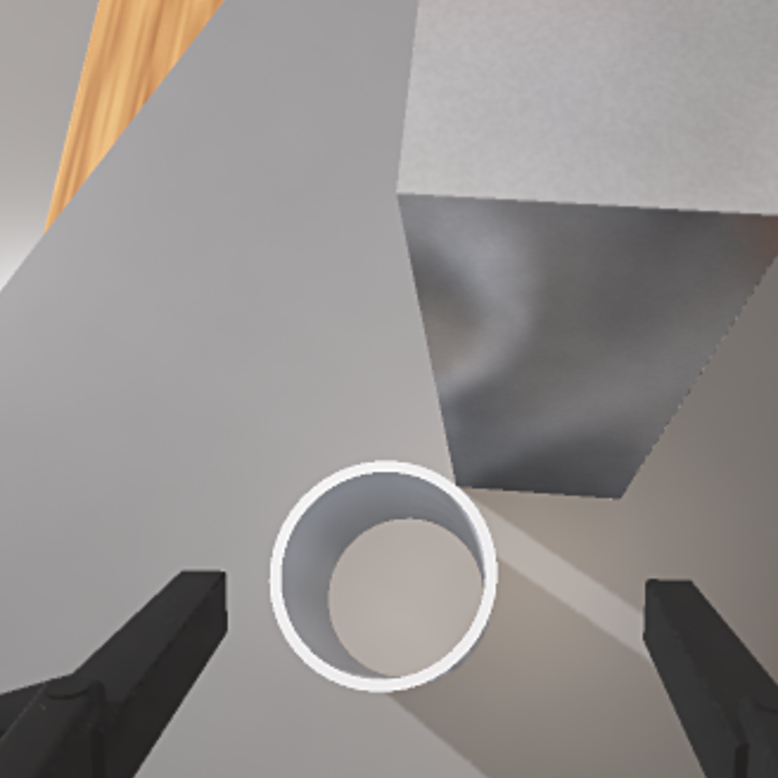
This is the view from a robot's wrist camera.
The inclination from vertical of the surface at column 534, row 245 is 0 degrees.
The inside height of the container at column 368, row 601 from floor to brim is 5.3 centimeters.
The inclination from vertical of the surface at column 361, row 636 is 90 degrees.
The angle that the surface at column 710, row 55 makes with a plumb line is 90 degrees.
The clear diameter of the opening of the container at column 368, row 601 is 4.2 centimeters.
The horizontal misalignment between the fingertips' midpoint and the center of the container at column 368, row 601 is 1.7 centimeters.
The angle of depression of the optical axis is 72 degrees.
